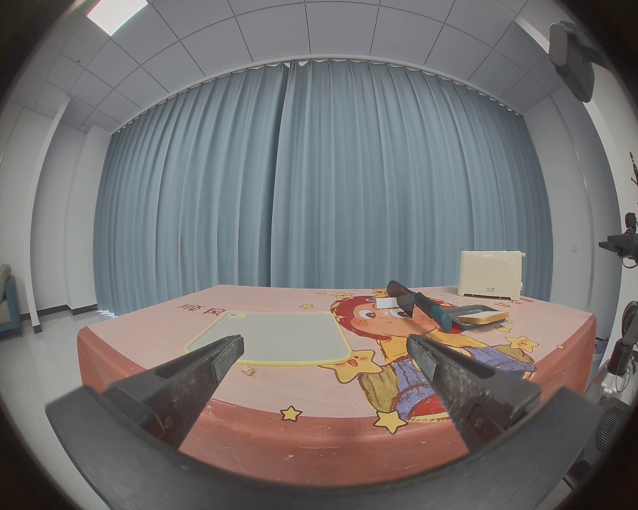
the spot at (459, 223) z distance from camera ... 112.8 cm
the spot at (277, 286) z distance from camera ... 114.8 cm
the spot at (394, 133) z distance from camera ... 114.8 cm
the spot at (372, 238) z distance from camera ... 115.4 cm
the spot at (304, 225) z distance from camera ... 115.9 cm
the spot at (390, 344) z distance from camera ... 24.7 cm
